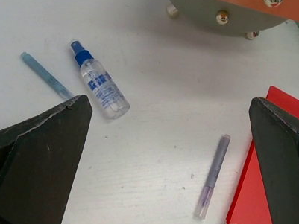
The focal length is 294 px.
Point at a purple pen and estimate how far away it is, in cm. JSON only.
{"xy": [212, 175], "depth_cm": 39.4}
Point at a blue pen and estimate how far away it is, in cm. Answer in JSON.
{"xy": [45, 76], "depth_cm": 40.6}
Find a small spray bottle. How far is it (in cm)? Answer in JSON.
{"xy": [101, 89], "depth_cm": 39.3}
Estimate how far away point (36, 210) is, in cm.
9.7
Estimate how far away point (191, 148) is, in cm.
41.3
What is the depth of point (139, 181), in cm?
37.3
